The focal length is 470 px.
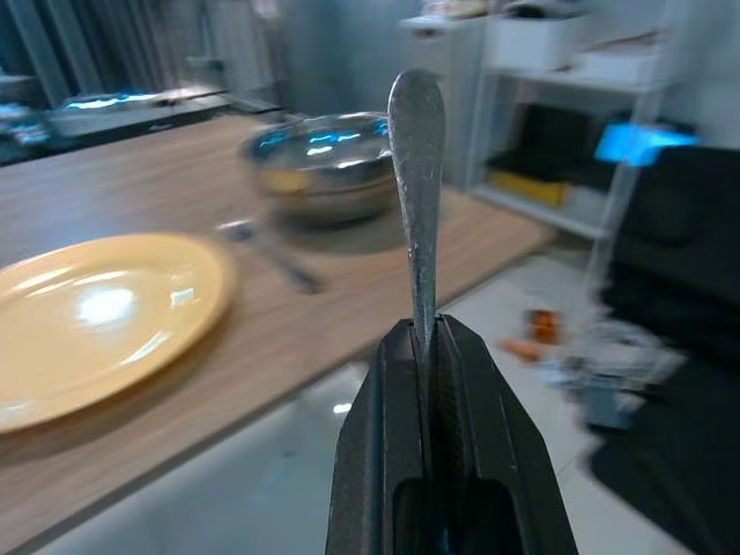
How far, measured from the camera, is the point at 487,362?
8.2 centimetres

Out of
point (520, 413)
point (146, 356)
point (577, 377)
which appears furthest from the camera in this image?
point (577, 377)

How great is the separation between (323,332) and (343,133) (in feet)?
0.75

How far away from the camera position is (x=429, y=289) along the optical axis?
0.10m

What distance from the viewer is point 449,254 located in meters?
0.34

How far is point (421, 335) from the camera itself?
3.64 inches

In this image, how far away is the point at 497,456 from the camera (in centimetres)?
6.6

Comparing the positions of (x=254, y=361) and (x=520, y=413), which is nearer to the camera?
(x=520, y=413)

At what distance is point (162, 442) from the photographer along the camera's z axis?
0.714 feet

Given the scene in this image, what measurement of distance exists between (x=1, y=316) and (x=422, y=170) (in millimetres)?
315

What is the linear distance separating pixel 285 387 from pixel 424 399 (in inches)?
7.09

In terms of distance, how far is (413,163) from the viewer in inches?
4.45

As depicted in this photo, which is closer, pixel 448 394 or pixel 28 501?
pixel 448 394

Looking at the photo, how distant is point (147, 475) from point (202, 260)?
0.523 ft

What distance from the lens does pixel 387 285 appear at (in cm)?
31.5

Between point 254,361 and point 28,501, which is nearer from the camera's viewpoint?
point 28,501

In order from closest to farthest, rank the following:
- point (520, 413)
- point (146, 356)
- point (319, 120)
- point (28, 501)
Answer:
point (520, 413) → point (28, 501) → point (146, 356) → point (319, 120)

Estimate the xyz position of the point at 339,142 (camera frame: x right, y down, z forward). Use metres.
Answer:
(-0.029, -0.118, 0.434)

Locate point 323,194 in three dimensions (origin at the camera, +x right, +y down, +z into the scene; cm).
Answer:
(-3.8, -6.1, 37.8)

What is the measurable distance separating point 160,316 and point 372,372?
24.4 cm

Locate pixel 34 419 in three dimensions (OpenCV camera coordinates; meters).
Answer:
(-0.155, 0.069, 0.215)

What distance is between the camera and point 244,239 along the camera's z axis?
1.195ft

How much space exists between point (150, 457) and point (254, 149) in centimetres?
30.4
